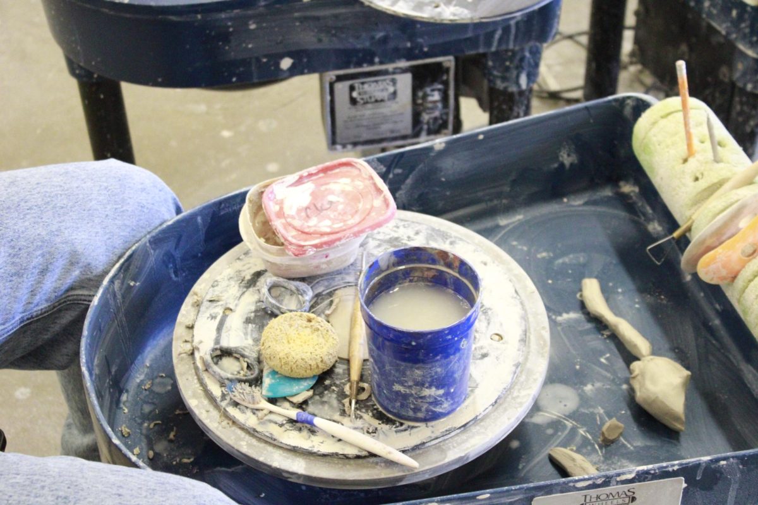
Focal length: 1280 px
### The clay scrap at (647, 371) and the blue plastic cup at (419, 353): which is further from the camera?
the clay scrap

### Let me know the depth of the pointed wooden needle tool at (356, 348). Roughly is fine.
about 1.2 m

### Give the depth of the plastic container at (327, 205) relative to the camera. Roughly is fine.
about 1.3 m

### how far away is the blue plastic cup at (419, 353) from the round metal disc at (419, 439)
Roughly is fine.
about 0.1 m

### Let me know the depth of the paintbrush at (321, 423). Roughly is fine.
about 1.1 m

### Could you tell me how far apart the point at (554, 191) and the paintbrush at (321, 423) really are? Roughly is fine.
about 0.5 m

### Length of the straight line joining the pointed wooden needle tool at (356, 348) and the clay scrap at (647, 371)? Roughly is fine.
about 0.3 m

### How far away from the viewer does the round metal disc at (419, 439) sit? Roughly is fine.
about 1.1 m

